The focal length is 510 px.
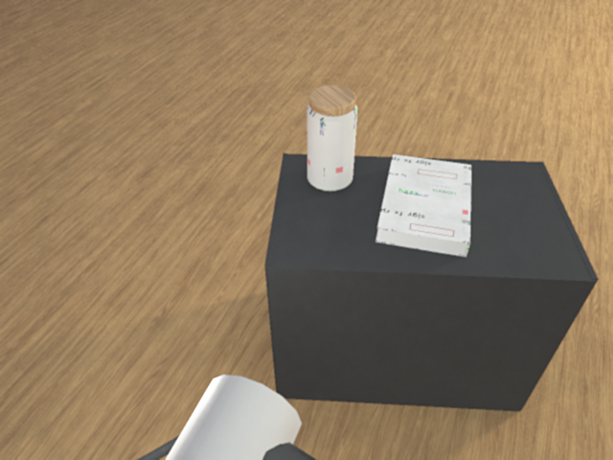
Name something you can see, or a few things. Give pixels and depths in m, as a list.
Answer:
- jar [331, 137]: 0.727 m
- book [427, 205]: 0.735 m

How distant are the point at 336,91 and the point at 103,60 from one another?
1.512 meters

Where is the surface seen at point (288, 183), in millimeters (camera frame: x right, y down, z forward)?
(-28, -74, 815)

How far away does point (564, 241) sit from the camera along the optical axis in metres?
0.718

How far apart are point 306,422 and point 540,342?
16.10 inches

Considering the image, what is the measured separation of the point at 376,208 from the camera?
2.527 ft

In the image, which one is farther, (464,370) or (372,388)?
(372,388)

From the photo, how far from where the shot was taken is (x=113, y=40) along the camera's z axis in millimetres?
2063

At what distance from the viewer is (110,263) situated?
116.9 centimetres

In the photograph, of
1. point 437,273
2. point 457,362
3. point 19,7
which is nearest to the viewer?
point 437,273

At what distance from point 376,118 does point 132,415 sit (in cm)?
112.4

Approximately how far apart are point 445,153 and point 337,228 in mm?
850

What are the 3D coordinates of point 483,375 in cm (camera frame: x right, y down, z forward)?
(28.7, 23.6, 83.0)

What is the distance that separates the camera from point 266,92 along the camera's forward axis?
1.746m

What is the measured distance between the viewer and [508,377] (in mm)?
829

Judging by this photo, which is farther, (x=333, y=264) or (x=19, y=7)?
(x=19, y=7)

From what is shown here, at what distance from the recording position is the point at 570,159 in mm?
1455

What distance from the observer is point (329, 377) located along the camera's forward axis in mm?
863
